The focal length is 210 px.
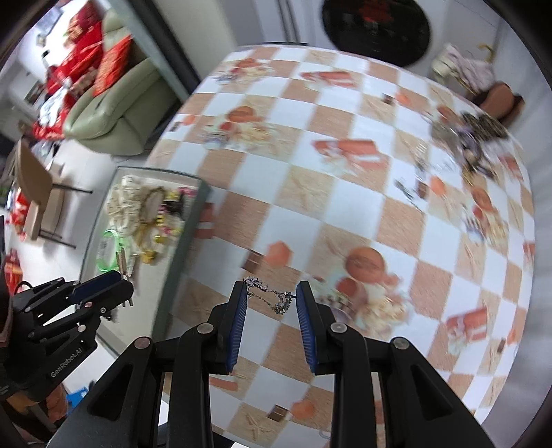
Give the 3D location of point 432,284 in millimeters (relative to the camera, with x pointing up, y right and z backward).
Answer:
(-63, 204, -203)

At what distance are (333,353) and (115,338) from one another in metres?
0.365

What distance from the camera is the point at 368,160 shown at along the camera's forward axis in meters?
0.256

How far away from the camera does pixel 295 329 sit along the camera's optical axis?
226 mm

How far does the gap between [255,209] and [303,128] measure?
0.146 metres

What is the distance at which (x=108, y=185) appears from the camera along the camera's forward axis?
0.982 ft

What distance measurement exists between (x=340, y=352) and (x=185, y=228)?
0.233 m

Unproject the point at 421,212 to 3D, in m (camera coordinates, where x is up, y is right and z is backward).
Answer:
(0.029, 0.199, -0.226)

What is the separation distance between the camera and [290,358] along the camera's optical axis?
0.714 feet

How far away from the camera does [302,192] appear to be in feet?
0.862

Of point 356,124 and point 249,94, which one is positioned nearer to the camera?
point 356,124

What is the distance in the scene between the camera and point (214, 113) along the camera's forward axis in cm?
32.9

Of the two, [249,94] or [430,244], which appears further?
[249,94]

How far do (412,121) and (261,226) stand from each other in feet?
0.998

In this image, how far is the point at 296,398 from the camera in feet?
0.664

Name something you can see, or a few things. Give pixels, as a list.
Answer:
- fine silver chain [272, 297]

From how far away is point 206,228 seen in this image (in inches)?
10.89

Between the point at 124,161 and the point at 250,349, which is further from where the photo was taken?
the point at 124,161
